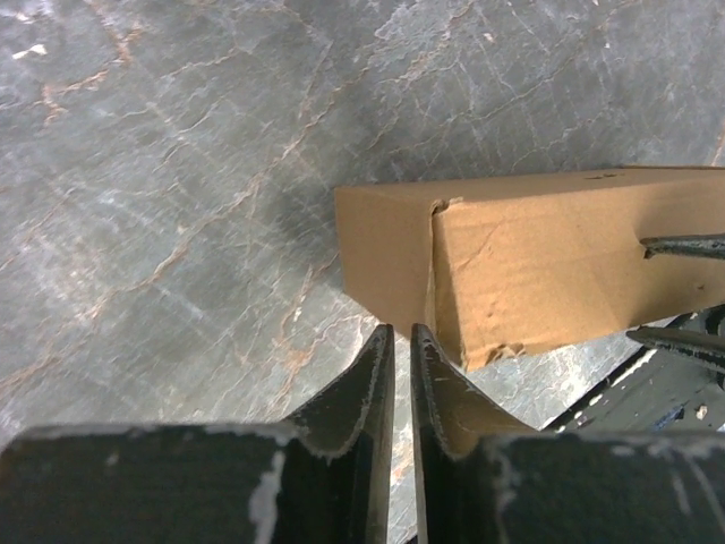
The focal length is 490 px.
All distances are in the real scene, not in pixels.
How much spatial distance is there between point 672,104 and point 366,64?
204 mm

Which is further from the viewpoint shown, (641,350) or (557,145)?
(641,350)

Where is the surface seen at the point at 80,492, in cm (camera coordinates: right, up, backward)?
(-1.8, -1.4, -3.3)

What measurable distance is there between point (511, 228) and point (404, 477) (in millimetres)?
176

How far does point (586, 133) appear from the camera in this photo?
267 mm

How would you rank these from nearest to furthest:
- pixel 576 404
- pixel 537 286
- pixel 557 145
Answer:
pixel 537 286 < pixel 557 145 < pixel 576 404

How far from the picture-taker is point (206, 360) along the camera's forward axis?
21.8 centimetres

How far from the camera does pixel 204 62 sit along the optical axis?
0.195 m

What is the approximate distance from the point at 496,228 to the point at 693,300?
0.298 ft

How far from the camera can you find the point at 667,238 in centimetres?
16.0

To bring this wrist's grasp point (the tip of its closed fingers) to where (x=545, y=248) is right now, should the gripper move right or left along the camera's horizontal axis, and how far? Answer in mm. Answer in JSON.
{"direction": "right", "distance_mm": 47}

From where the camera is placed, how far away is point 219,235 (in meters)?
0.210

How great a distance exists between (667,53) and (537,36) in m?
0.101

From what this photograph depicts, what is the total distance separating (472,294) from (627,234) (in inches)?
2.62

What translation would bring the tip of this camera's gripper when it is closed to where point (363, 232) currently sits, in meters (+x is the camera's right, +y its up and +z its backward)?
(-0.011, 0.035, -0.048)

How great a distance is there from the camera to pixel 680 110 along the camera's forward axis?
29.1 cm

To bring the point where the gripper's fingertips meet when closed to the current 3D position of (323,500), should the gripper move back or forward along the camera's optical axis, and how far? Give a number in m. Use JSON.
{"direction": "back", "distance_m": 0.104}

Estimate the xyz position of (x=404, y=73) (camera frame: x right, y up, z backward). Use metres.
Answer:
(0.020, 0.091, -0.224)

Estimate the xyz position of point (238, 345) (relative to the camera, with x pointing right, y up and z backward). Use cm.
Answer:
(-5.4, -3.2, -22.2)

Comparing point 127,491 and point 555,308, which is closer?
point 127,491

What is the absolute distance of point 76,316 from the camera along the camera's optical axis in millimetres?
197

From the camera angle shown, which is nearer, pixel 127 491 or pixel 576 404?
pixel 127 491

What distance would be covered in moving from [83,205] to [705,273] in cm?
23.6

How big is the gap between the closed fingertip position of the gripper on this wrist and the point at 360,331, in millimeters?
94

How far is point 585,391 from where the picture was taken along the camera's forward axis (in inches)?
12.15

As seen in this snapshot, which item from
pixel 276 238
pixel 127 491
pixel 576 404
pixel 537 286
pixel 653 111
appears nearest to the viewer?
pixel 127 491

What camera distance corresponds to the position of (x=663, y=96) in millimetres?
284
